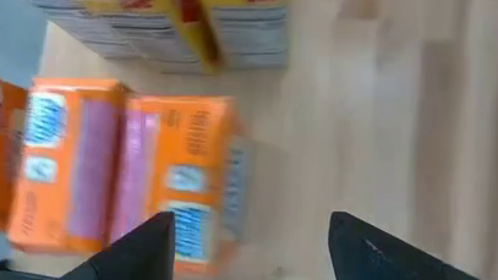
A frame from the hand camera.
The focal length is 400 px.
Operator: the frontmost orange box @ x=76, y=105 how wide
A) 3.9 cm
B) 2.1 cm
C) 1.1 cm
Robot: A
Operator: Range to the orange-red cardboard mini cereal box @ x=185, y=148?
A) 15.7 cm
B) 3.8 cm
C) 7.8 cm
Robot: A
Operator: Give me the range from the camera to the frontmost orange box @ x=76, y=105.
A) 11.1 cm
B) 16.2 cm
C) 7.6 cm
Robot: B
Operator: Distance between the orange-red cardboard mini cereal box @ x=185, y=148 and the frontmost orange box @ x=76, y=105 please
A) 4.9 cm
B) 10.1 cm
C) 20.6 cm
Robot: A
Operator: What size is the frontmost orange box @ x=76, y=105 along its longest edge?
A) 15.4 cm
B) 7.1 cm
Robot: B
